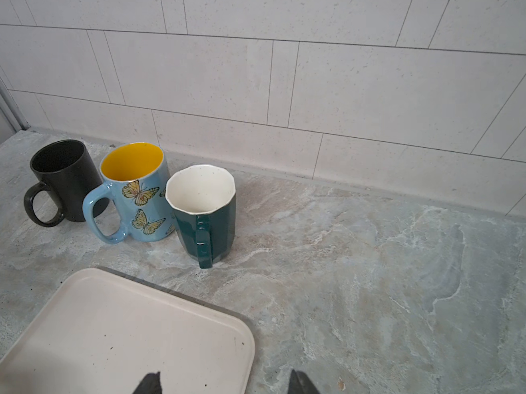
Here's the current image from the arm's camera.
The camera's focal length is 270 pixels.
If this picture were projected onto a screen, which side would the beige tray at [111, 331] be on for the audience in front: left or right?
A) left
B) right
A)
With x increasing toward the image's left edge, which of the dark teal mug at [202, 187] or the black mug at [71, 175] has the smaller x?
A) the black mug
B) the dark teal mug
B)
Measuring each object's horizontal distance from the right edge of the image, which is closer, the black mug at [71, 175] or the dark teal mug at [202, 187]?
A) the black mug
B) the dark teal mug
B)
